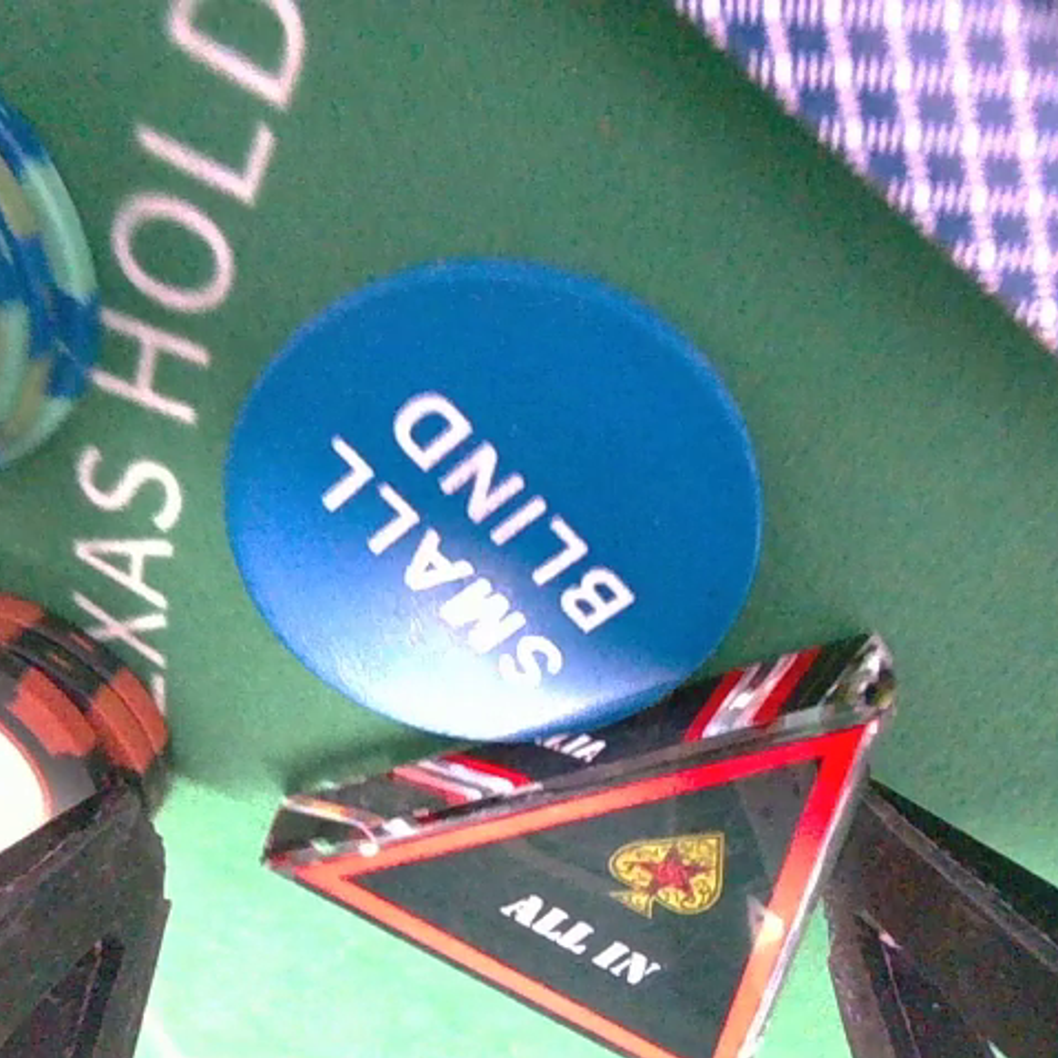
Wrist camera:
| the blue disc @ (493, 495) physical width (inches) | 1.9 |
| the red-black triangle marker depth from viewpoint (inches) | 3.5 |
| measured depth of the blue disc @ (493, 495) (inches) | 3.0 |
